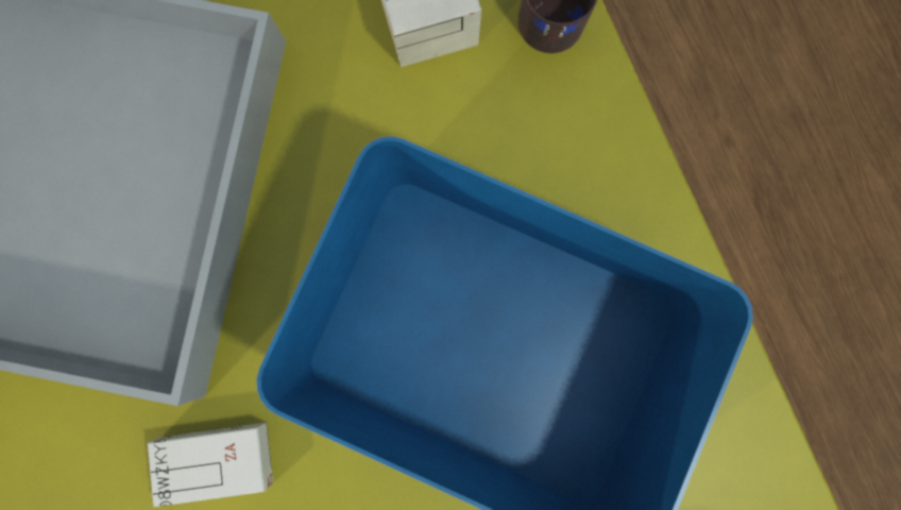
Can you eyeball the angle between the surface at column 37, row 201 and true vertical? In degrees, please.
about 90°
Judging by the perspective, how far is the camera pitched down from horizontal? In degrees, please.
about 85°
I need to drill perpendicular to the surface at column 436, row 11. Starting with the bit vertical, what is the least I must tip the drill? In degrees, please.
about 0°
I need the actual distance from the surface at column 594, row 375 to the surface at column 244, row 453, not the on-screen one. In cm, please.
about 21.8 centimeters
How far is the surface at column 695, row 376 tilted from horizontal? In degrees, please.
about 90°
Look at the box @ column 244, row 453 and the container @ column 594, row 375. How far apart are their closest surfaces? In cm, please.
about 4.0 centimeters
